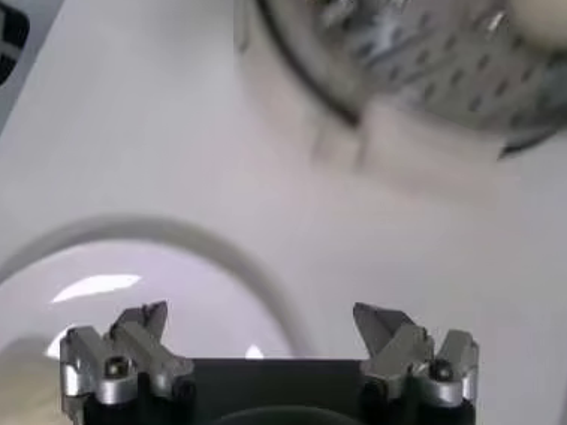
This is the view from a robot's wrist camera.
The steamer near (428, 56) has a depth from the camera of 35.5 cm.
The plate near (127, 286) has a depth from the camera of 42.3 cm.
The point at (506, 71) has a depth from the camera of 36.5 cm.
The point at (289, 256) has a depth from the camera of 46.8 cm.
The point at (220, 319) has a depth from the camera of 43.7 cm.
